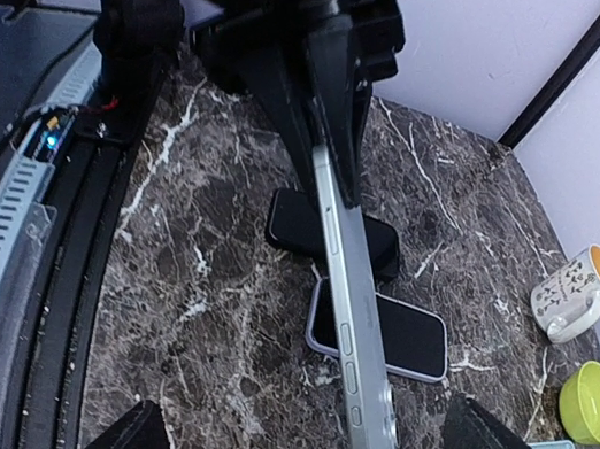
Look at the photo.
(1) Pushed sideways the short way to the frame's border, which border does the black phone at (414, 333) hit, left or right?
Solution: Right
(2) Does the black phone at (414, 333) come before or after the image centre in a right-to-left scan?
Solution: Before
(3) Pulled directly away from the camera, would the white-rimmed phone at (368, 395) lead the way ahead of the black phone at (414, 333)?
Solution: No
